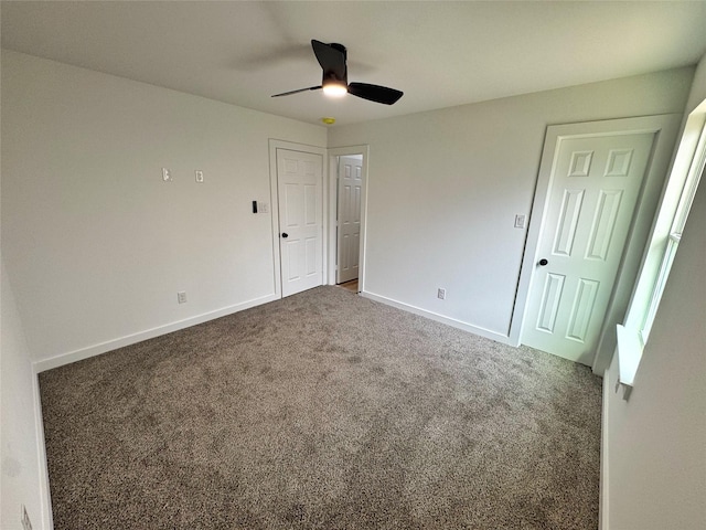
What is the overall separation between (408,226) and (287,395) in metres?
2.20

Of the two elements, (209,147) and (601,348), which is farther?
(209,147)

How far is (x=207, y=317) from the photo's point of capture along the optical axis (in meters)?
3.15

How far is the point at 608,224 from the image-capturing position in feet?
7.25

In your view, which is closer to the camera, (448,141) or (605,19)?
(605,19)

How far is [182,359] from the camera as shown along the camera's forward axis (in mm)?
2428

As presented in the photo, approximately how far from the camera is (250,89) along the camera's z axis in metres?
2.48

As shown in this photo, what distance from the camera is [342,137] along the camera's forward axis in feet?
12.2

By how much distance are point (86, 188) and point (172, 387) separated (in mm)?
1687

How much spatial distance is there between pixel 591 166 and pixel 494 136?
787 millimetres

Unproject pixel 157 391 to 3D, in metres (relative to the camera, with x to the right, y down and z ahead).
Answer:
(-1.41, 0.91, 2.04)

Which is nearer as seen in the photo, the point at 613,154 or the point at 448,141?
the point at 613,154

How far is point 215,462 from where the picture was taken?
153cm

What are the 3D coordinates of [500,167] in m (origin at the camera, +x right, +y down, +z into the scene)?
(1.34, -0.89, 2.57)

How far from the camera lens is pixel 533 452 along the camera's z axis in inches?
64.2

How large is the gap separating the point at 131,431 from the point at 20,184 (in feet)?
6.06

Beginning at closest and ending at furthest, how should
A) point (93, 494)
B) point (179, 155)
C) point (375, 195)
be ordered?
point (93, 494) < point (179, 155) < point (375, 195)

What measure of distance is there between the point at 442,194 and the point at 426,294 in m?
1.14

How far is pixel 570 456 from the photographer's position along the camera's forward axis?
1.60m

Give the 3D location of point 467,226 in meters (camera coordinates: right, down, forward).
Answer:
(1.16, -0.39, 2.86)

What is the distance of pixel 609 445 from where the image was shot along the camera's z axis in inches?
60.1

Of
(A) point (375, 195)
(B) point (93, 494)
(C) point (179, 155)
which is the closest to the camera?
(B) point (93, 494)

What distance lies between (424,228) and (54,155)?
3.20 meters
